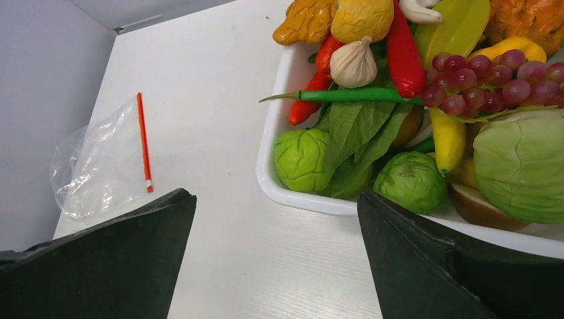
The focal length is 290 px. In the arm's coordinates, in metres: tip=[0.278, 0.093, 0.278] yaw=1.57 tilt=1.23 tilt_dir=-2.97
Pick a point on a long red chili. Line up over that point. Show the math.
Long red chili: pixel (404, 50)
Spot straight below the gripper: (342, 218)
Error right in the picture ≈ 0.072 m
Error up in the picture ≈ 0.155 m
Picture right, in the arm's axes = (cos(yaw), sin(yaw)) = (cos(1.57), sin(1.57)) = (0.001, 1.000)
Picture up, in the arm's axes = (-sin(yaw), cos(yaw)) = (-1.000, 0.001)
Move = error right × picture right + error up × picture up = 0.072 × (0.001, 1.000) + 0.155 × (-1.000, 0.001) = (-0.155, 0.072) m
Target = tip + move = (0.278, 0.093) + (-0.155, 0.072) = (0.123, 0.165) m
Length of the move = √((-0.155)² + 0.072²) = 0.171 m
Lined up before the move (within 0.02 m)? 0.171 ≥ 0.02, so no
